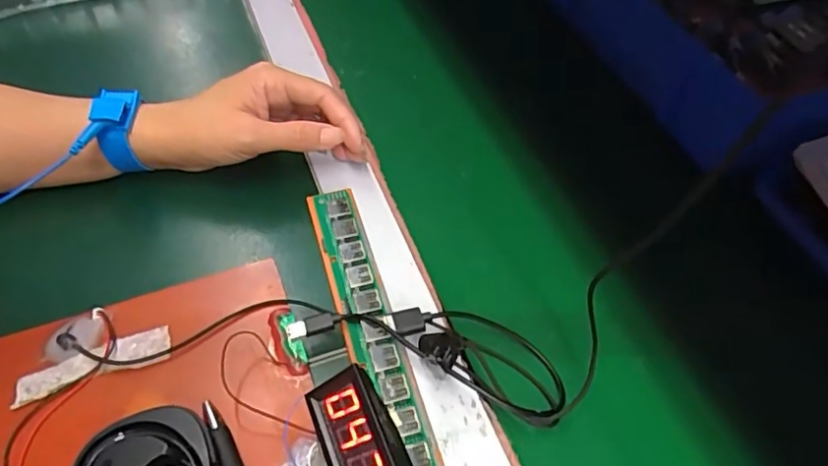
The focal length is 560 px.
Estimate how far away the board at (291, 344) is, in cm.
30.3
